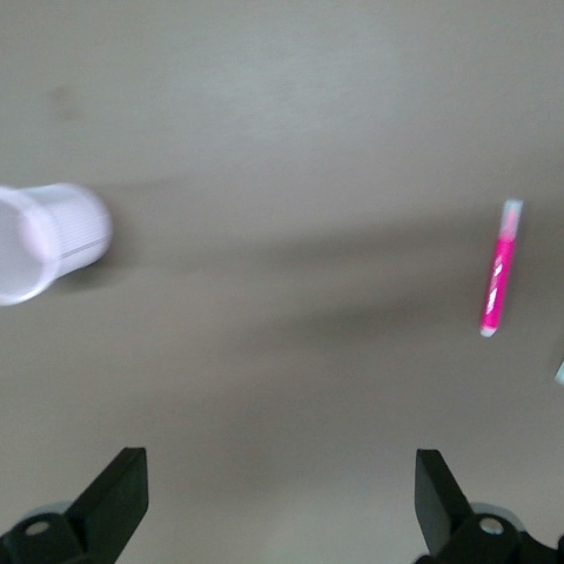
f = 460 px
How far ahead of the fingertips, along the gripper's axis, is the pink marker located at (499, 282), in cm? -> Looking down the gripper's axis, the fingertips are behind the pink marker located at (499, 282) by 27.6 centimetres.
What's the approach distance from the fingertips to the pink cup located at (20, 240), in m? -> The fingertips would come level with the pink cup located at (20, 240) after a forward move of 0.268 metres.
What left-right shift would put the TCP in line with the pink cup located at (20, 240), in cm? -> Laterally, the pink cup located at (20, 240) lies away from the gripper tips by 26.4 centimetres left.
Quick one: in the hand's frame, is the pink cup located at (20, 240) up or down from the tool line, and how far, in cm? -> The up/down offset of the pink cup located at (20, 240) from the tool axis, in the gripper's own frame, is 8.3 centimetres up.
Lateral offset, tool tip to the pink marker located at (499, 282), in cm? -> The horizontal offset in the image from the tool tip to the pink marker located at (499, 282) is 19.0 centimetres right.
